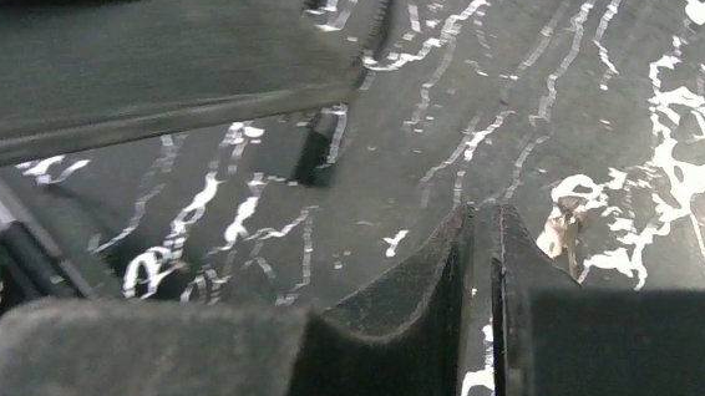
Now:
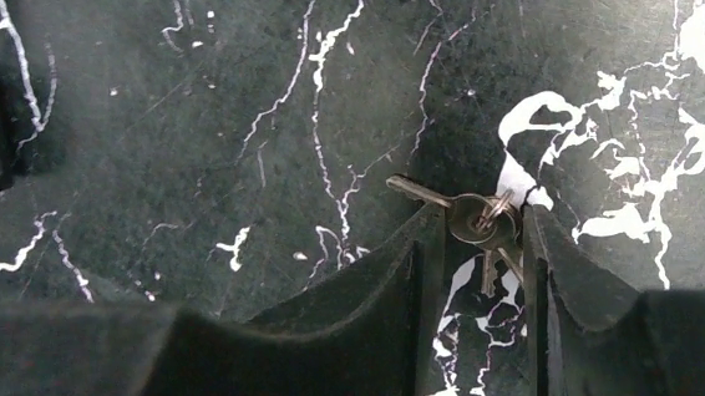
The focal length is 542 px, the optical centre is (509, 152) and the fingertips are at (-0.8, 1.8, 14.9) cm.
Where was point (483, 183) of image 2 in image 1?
[539, 222]
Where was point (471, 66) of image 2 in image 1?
[546, 157]
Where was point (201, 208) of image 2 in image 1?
[386, 215]
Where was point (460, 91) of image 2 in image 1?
[537, 169]
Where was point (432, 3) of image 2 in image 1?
[533, 124]
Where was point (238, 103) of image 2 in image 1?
[426, 162]
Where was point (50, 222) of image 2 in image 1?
[310, 211]
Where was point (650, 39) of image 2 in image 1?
[640, 154]
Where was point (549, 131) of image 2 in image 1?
[581, 197]
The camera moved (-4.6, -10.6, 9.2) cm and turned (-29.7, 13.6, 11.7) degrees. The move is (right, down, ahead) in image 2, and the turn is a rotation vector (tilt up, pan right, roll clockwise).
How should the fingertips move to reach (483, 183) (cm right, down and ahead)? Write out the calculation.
Same point in image 1: (539, 222)
Lens distortion: small
Without the rotation = (539, 222) rotated by (29.7, -13.6, -11.7) degrees = (388, -65)
Parallax in y = -65 - 183 = -248 px
Pixels from centre = -65 - 152 = -217 px
Depth = (focal length * move down - pixels from centre * move ahead) / parallax = (542 * (-10.6) - (-217) * 9.2) / (-248) = (-5745.2 - (-1996.4)) / (-248) = -3748.8 / (-248) = 15.1 cm
Right of the camera = (x - centre x) * depth / focal length = (483 - 509) * 15.1 / 542 = -0.7 cm
Down from the camera = (y - centre y) * depth / focal length = (183 - 152) * 15.1 / 542 = 0.9 cm
Offset = (right, down, depth) - fingertips = (-0.7, 0.9, 15.1) - (-0.8, 1.8, 14.9) = (0.1, -0.9, 0.2) cm
Between the fingers? maybe
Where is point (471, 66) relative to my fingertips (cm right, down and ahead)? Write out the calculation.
Same point in image 1: (546, 157)
Lens distortion: small
Without the rotation = (546, 157) rotated by (29.7, -13.6, -11.7) degrees = (378, -147)
Parallax in y = -147 - 66 = -213 px
Pixels from centre = -147 - 152 = -299 px
Depth = (focal length * move down - pixels from centre * move ahead) / parallax = (542 * (-10.6) - (-299) * 9.2) / (-213) = (-5745.2 - (-2750.8)) / (-213) = -2994.4 / (-213) = 14.1 cm
Right of the camera = (x - centre x) * depth / focal length = (471 - 509) * 14.1 / 542 = -1.0 cm
Down from the camera = (y - centre y) * depth / focal length = (66 - 152) * 14.1 / 542 = -2.2 cm
Offset = (right, down, depth) - fingertips = (-1.0, -2.2, 14.1) - (-0.8, 1.8, 14.9) = (-0.2, -4.0, -0.8) cm
Between the fingers? no
